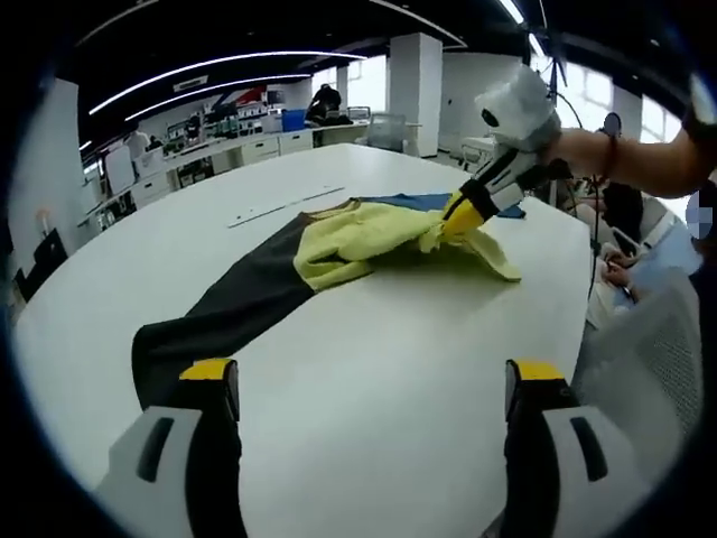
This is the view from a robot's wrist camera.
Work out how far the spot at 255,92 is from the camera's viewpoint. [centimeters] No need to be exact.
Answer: ~460 centimeters
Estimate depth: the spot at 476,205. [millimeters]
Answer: ~216 millimeters
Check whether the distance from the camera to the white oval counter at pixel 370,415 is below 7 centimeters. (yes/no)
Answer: no
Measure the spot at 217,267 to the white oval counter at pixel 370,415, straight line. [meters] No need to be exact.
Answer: ~0.30 meters
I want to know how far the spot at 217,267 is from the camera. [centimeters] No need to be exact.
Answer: ~31 centimeters
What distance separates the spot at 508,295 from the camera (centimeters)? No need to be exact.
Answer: ~26 centimeters
